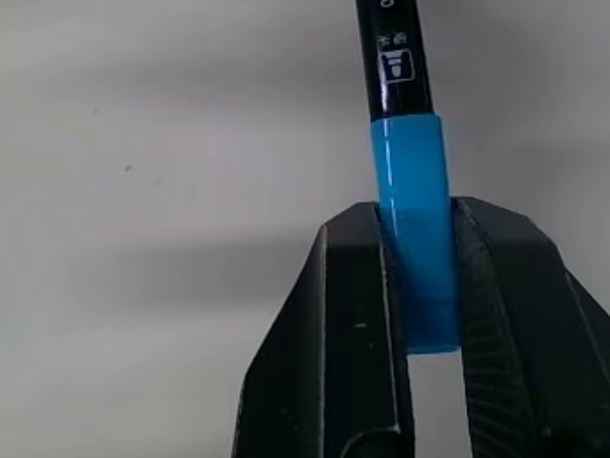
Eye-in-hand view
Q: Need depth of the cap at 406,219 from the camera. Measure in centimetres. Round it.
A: 9 cm
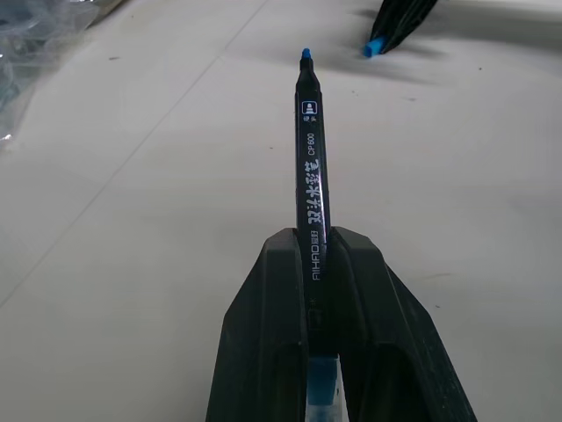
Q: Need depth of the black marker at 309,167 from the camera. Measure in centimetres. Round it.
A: 10 cm
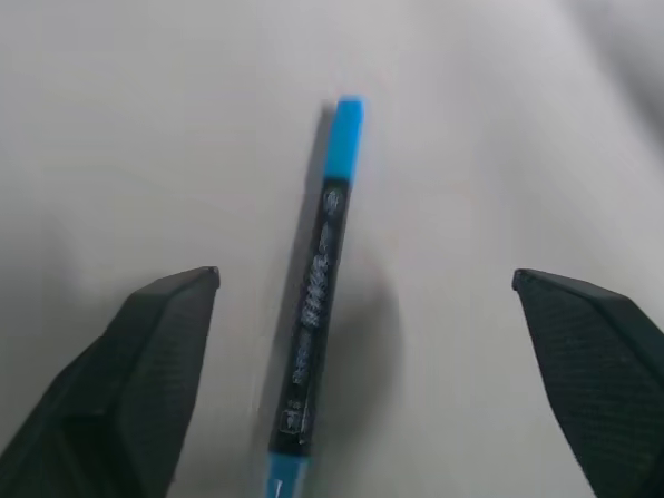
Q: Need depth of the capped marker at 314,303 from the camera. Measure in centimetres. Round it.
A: 12 cm
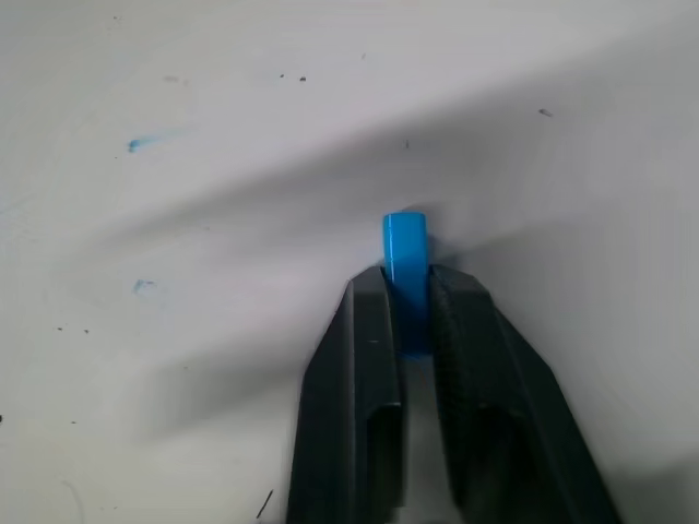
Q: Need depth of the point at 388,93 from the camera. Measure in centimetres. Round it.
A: 12 cm
